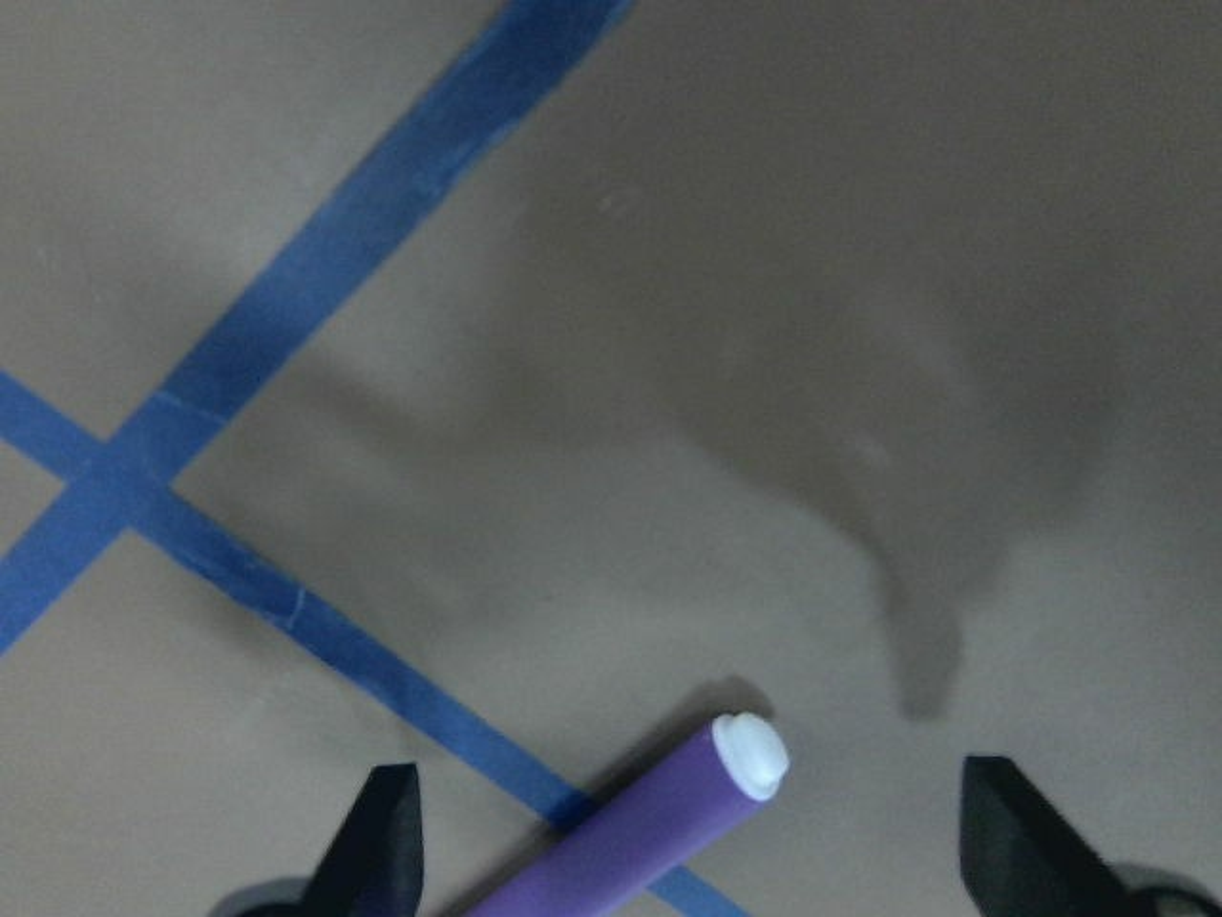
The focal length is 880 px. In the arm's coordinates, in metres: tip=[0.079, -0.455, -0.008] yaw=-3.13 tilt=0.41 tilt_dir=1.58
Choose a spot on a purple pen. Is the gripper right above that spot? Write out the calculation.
Purple pen: pixel (640, 826)
Spot straight below the gripper: (684, 778)
Error right in the image ≈ -0.008 m
Error up in the image ≈ -0.002 m
Image right, in the arm's axes = (cos(yaw), sin(yaw)) = (cos(-3.13), sin(-3.13)) = (-1.000, -0.012)
Image up, in the arm's axes = (-sin(yaw), cos(yaw)) = (0.012, -1.000)
Move = error right × image right + error up × image up = -0.008 × (-1.000, -0.012) + (-0.002) × (0.012, -1.000) = (0.008, 0.002) m
Goal = tip + move = (0.079, -0.455) + (0.008, 0.002) = (0.087, -0.453) m
Length of the move = √(0.008² + 0.002²) = 0.008 m
Lined up (within 0.02 m)? 0.008 < 0.02, so yes
